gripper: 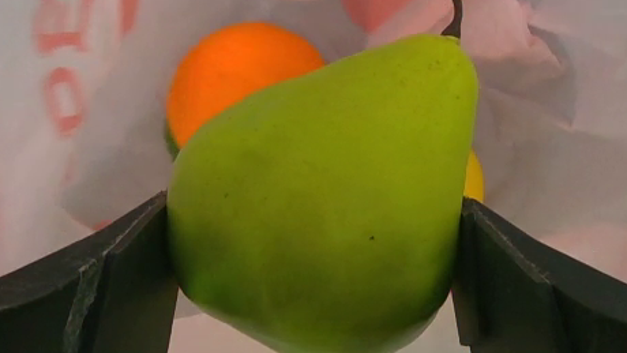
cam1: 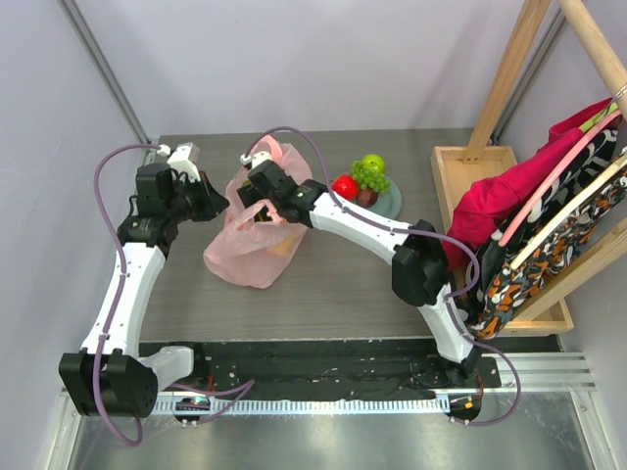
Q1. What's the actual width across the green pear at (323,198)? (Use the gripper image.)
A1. 8 cm.

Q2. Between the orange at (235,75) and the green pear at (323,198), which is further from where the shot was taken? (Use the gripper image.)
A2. The orange.

